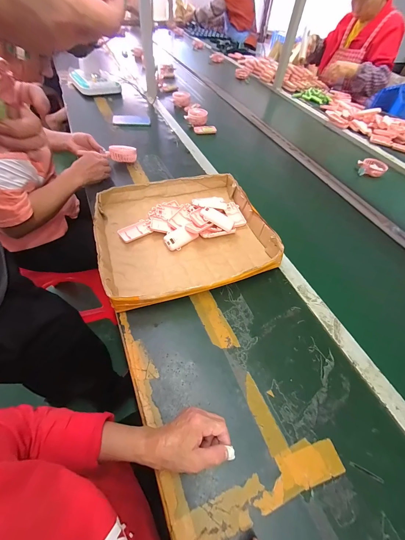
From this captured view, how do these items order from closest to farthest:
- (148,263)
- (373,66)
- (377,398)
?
(377,398), (148,263), (373,66)

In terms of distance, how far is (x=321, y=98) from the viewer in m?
1.195

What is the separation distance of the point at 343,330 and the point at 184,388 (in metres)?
0.350

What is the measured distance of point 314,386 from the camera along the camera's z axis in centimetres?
42.6

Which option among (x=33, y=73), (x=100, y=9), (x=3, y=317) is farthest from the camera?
(x=3, y=317)

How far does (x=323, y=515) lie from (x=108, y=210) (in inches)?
28.65

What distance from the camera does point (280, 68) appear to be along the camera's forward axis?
1.217 meters

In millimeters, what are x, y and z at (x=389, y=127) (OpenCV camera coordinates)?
(815, -621, 1002)

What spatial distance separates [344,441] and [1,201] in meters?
0.788

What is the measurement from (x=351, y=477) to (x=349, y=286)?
1.901 ft

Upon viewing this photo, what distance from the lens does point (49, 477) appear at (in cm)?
21.5

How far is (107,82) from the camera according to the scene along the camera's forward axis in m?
1.061

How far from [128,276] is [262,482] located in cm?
43.9

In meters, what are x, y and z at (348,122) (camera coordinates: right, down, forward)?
(0.666, -0.675, 1.049)

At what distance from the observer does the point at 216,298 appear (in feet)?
1.693

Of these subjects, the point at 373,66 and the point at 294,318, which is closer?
the point at 294,318

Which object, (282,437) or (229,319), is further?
(229,319)

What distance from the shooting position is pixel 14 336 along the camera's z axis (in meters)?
0.373

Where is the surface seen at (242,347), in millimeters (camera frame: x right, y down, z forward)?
(79, 155, 458)

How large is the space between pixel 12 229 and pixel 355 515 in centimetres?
83.3

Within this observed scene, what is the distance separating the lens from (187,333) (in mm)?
467

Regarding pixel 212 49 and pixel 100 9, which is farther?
pixel 212 49

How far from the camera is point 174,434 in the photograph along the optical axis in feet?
1.053
